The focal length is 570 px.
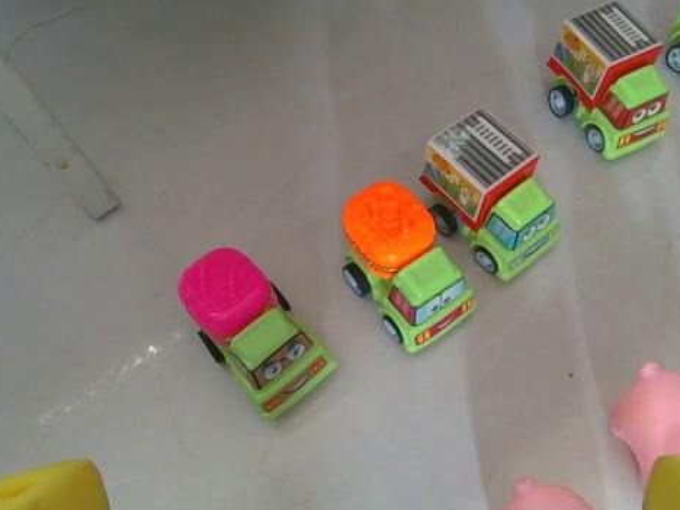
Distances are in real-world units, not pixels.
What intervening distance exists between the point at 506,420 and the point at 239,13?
0.228 m

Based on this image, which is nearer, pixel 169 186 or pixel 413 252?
pixel 413 252

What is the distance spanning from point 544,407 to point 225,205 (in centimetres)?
14.2

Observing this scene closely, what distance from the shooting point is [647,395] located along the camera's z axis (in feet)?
0.528

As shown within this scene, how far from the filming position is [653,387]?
0.161 m

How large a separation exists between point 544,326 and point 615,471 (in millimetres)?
52

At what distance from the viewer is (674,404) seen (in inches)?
6.17

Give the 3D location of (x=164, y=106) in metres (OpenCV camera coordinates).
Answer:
(-0.078, -0.066, 0.261)

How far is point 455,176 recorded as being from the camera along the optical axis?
7.53 inches

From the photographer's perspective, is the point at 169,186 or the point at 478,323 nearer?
the point at 478,323

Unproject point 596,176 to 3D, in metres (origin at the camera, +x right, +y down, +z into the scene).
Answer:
(0.103, -0.032, 0.226)

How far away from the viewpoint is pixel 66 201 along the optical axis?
24.0 centimetres

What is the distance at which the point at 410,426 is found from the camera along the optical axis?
0.606 ft

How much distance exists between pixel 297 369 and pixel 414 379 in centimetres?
4.1

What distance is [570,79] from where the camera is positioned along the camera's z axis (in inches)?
8.99

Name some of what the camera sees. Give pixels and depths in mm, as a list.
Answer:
- white shelf leg [7, 87]: 176 mm

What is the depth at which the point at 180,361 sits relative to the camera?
0.662ft

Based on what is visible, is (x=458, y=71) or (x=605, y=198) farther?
(x=458, y=71)
